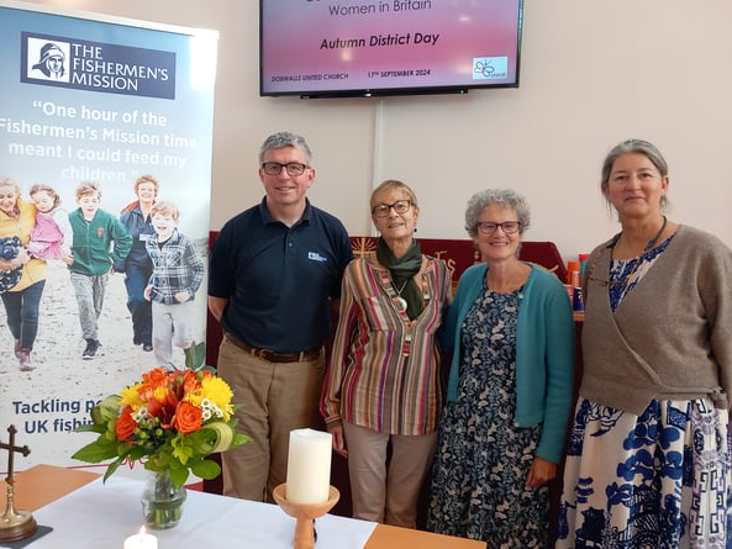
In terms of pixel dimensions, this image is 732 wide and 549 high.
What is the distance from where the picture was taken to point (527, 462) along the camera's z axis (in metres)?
1.72

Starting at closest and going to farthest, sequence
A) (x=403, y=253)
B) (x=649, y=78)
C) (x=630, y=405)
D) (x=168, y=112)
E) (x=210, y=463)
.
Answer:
(x=210, y=463) → (x=630, y=405) → (x=403, y=253) → (x=168, y=112) → (x=649, y=78)

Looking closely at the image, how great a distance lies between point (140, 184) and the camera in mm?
2260

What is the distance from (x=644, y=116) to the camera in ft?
10.5

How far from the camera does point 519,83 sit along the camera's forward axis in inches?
129

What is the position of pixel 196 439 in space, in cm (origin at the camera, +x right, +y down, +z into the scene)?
(-35, 34, 121)

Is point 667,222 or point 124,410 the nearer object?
point 124,410

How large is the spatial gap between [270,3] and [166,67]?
1604 mm

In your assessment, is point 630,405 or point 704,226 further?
point 704,226

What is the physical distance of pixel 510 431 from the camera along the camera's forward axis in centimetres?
173

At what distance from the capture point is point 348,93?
11.6ft

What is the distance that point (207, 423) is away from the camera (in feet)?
4.09

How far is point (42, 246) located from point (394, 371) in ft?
4.53

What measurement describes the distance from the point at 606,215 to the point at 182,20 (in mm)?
2970

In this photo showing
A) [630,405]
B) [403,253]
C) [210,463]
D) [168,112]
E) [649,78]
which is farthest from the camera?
[649,78]

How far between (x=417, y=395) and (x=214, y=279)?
932 mm

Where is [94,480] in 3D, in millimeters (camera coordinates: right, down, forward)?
(-727, 552, 1551)

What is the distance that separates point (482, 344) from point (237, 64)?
2.88m

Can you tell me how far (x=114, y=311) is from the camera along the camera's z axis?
2.25 metres

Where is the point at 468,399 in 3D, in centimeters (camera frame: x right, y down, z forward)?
(31, 37, 177)

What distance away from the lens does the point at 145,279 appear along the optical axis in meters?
2.27

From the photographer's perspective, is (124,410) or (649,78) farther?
(649,78)

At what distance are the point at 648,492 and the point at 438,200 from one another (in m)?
2.26
